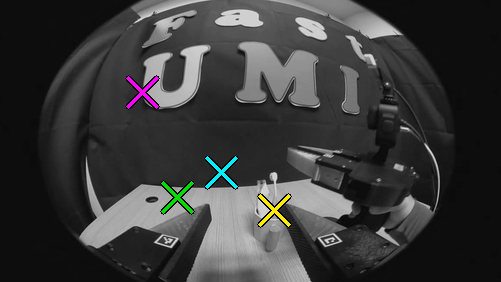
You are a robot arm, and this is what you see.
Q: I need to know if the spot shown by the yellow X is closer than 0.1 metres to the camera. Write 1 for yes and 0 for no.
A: 0
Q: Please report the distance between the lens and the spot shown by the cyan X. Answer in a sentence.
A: The spot shown by the cyan X sits about 0.568 metres away.
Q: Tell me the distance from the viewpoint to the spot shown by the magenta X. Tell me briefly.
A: Approximately 0.443 metres.
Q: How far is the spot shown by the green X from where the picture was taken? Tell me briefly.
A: Depth: 0.475 metres.
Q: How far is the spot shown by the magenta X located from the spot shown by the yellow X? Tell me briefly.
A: Around 0.699 metres.
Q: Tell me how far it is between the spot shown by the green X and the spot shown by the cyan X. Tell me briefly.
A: About 0.227 metres, straight-line.
